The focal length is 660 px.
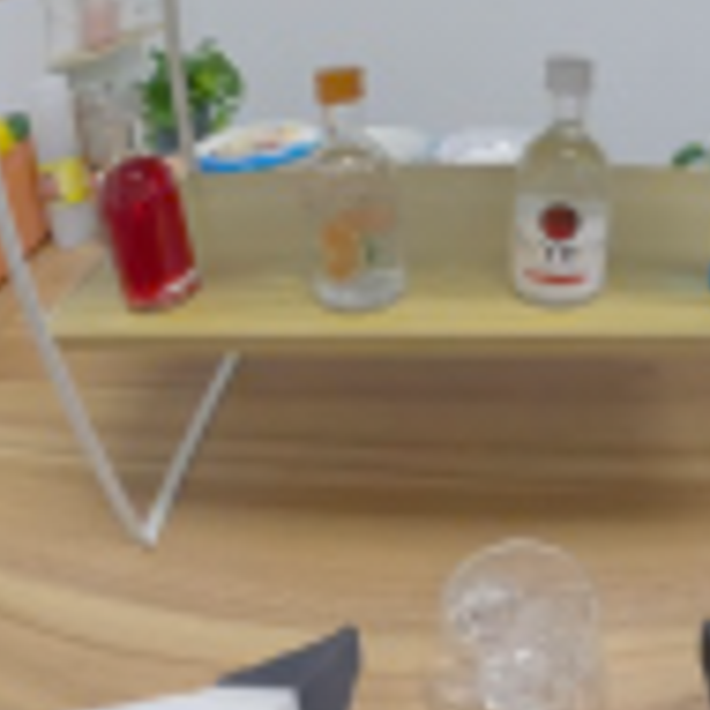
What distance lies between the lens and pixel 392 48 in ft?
6.180

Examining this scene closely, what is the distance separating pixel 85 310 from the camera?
30.7 centimetres

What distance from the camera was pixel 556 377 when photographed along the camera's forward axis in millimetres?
470

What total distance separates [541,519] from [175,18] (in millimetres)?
396

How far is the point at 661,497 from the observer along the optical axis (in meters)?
0.361

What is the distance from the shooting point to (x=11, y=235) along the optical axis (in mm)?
262

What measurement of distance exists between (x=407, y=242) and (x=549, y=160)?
0.108 meters

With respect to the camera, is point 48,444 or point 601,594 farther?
point 48,444

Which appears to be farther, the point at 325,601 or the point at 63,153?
the point at 63,153

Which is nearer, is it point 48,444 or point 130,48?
point 48,444

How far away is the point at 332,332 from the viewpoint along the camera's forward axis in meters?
0.264

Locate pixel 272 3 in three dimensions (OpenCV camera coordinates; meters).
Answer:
(-0.318, -1.095, 1.861)

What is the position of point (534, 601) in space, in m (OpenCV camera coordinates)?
(0.074, 0.110, 0.266)

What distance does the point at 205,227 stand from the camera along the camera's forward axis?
0.370 meters

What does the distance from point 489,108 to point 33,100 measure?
1.567 m

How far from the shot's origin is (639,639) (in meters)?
0.288

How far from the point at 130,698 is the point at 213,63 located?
136.3 cm
